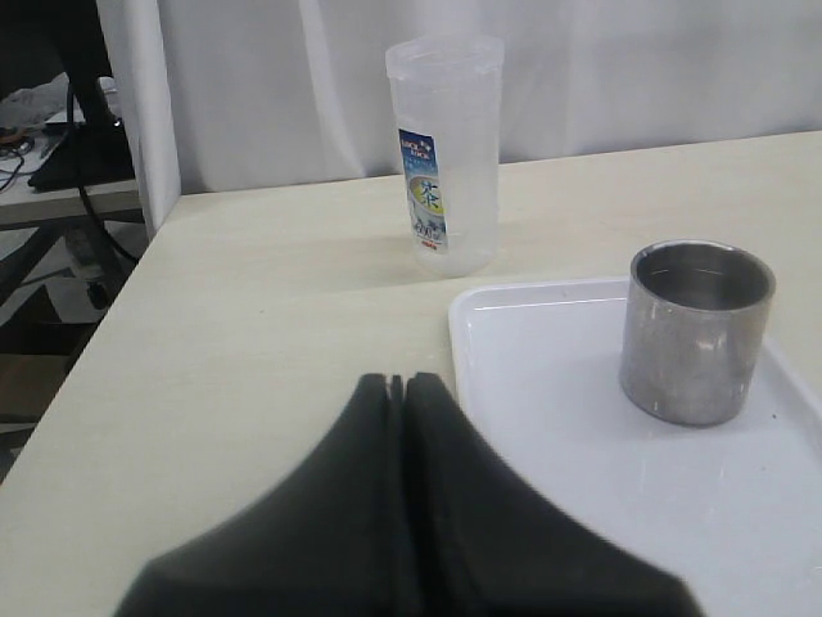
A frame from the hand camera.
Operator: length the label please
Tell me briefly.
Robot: It comes to about 9.3 centimetres.
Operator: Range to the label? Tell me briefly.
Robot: 47.5 centimetres or so.
